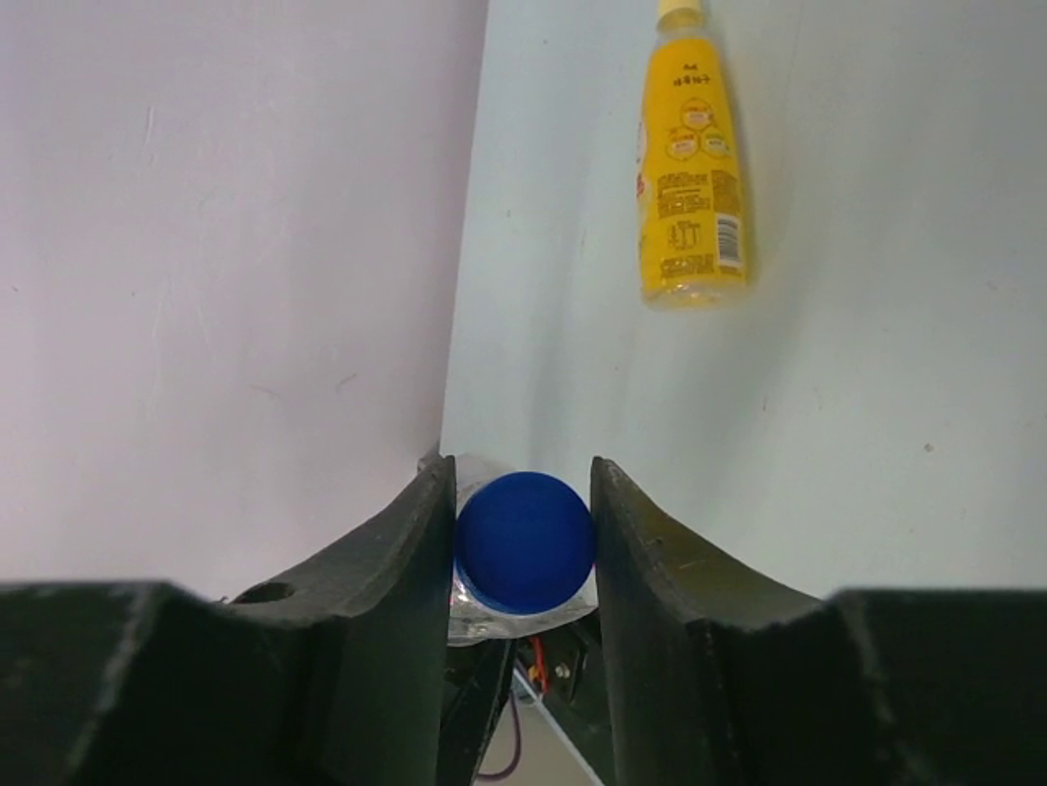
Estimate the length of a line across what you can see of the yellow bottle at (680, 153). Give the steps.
Real span ≈ 6.2 cm
Endpoints: (638, 155), (736, 151)
Span in pixels = √((736 - 638)² + (155 - 151)²) = 98 px
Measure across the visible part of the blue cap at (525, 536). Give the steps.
Real span ≈ 2.8 cm
Endpoints: (525, 472), (525, 613)
Span in pixels = 613 - 472 = 141 px
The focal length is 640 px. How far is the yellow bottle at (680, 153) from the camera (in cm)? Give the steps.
Depth = focal length · real span / span in pixels = 640 · 6.2 / 98 = 40.5 cm
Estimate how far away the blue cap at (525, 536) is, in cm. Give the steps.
Depth = focal length · real span / span in pixels = 640 · 2.8 / 141 = 12.7 cm
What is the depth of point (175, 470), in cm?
75.0
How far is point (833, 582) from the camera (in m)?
0.386
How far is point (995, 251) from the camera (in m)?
0.307
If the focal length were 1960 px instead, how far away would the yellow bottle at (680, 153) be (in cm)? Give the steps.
Depth = focal length · real span / span in pixels = 1960 · 6.2 / 98 = 124.0 cm
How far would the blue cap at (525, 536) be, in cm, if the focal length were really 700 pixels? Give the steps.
Depth = focal length · real span / span in pixels = 700 · 2.8 / 141 = 13.9 cm
